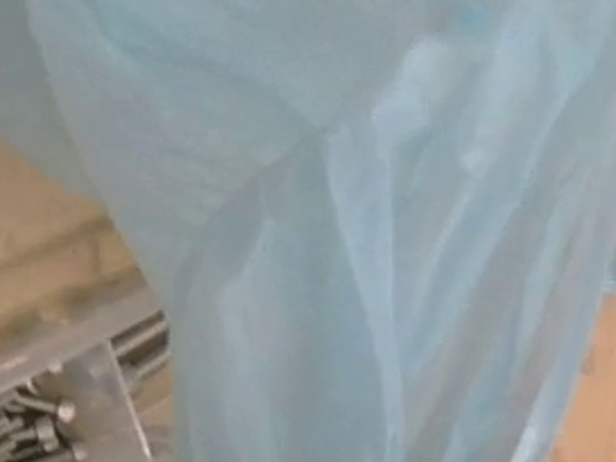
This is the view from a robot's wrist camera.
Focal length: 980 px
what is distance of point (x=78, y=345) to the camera Roughly 30.4 cm.
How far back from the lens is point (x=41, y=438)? Depth: 29.6 cm.
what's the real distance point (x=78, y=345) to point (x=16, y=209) Around 4.4 cm.
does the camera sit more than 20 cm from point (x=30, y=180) yes
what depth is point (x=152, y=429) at Around 32.7 cm.
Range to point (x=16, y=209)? Depth: 30.2 cm.
